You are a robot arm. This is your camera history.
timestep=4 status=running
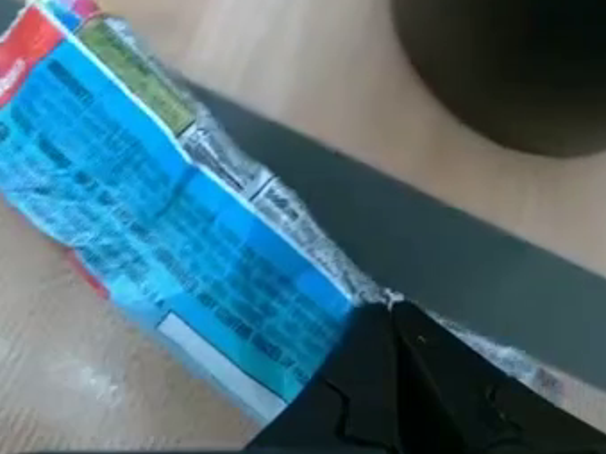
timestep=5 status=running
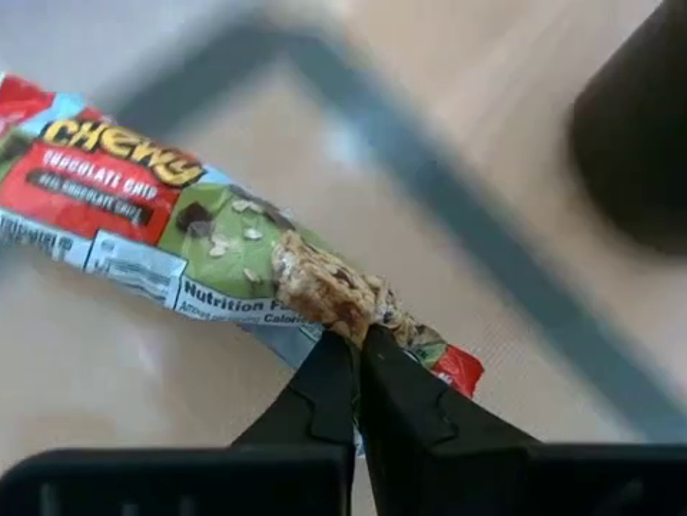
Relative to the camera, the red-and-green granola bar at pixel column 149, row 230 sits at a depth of 10 cm.
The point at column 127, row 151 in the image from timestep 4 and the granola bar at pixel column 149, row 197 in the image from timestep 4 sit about 1 cm from each other.
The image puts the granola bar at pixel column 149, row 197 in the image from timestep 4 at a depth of 11 cm.
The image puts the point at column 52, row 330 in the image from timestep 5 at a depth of 12 cm.
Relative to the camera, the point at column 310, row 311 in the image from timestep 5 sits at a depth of 10 cm.
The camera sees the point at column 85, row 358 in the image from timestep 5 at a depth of 12 cm.
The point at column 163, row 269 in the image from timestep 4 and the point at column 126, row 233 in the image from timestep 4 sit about 1 cm from each other.
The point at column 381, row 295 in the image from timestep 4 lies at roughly 12 cm from the camera.
